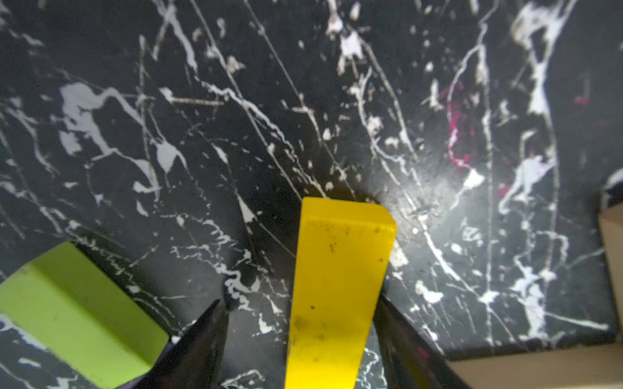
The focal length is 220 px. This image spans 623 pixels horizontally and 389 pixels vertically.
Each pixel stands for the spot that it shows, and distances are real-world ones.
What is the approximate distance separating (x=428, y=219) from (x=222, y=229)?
78mm

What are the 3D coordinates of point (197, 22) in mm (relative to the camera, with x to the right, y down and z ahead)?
(-31, -46, 63)

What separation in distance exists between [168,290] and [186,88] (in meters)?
0.08

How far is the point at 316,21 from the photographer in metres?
0.06

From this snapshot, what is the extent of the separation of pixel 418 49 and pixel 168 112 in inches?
3.14

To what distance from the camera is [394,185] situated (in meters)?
0.08

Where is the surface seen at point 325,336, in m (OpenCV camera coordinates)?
(0.008, 0.052, 0.083)

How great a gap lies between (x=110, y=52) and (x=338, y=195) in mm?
84

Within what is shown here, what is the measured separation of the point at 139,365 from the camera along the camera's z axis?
9.2 centimetres

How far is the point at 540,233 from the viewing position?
0.08m

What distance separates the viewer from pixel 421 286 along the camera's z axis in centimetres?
9.1

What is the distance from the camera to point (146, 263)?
92mm

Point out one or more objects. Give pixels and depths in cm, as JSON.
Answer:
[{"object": "short yellow block", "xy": [337, 287], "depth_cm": 7.4}]

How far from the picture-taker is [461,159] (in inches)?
2.88

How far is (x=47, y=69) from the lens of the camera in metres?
0.07

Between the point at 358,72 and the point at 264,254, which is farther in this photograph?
the point at 264,254
